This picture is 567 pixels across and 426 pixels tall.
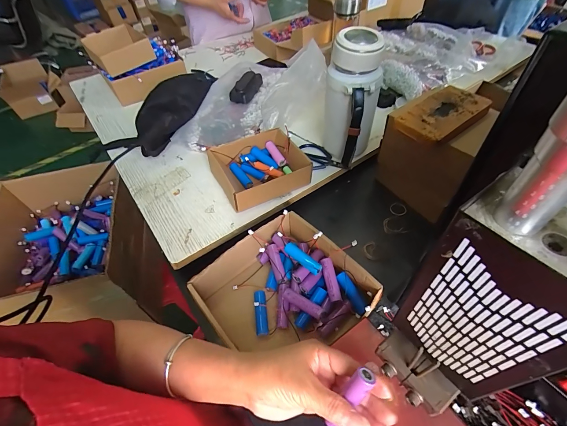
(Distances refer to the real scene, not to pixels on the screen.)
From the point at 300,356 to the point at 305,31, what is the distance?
29.98 inches

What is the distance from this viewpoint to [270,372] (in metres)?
0.251

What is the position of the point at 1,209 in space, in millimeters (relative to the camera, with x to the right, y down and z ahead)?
(-662, -8, 677)

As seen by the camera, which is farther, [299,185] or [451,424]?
[299,185]

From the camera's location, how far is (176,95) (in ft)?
2.140

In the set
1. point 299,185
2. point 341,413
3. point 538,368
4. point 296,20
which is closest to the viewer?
point 538,368

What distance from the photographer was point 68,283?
1.669 feet

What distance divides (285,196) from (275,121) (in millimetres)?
175

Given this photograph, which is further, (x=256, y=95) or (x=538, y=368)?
(x=256, y=95)

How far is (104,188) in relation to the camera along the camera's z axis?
77.7cm

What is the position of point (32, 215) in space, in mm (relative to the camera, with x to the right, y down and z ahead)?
(-675, 7, 776)

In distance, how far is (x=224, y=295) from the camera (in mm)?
470

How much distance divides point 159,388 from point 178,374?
25 millimetres

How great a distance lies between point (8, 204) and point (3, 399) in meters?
0.739

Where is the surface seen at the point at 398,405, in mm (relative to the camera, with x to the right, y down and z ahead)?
(117, 197, 288)

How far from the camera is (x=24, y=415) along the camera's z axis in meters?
0.176

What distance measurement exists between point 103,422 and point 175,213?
0.380 metres

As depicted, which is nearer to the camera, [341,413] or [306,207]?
[341,413]

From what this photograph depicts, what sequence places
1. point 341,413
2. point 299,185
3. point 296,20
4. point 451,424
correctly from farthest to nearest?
point 296,20 → point 299,185 → point 451,424 → point 341,413

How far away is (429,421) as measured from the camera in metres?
0.280

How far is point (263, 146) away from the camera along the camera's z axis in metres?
0.618

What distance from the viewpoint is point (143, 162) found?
663 mm

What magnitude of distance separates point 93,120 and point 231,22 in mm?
621
